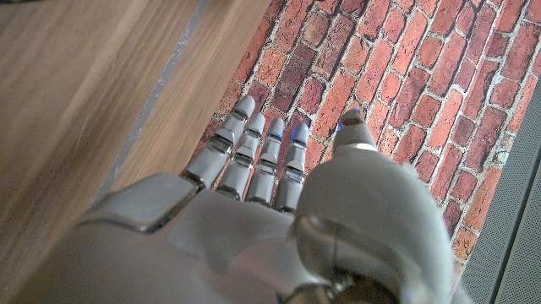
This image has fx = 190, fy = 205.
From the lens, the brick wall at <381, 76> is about 559 mm away.
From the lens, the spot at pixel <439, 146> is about 582 mm away.
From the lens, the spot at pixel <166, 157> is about 349 mm away.
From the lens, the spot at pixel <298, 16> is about 537 mm away.
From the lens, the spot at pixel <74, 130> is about 159 mm away.
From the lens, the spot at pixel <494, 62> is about 599 mm away.
